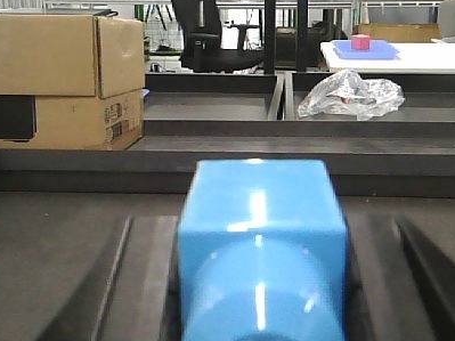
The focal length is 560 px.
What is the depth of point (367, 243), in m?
0.096
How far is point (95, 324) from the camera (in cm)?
8.0
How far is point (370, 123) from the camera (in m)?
1.143
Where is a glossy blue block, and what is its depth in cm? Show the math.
Location: (262, 233)
Endpoints: (180, 277), (343, 277)
Size in the image = 343 − 180 = 163 px
True size ≈ 2.6 cm
Distance = focal length × true size ÷ size in the image = 560 × 2.6 ÷ 163 = 8.9 cm
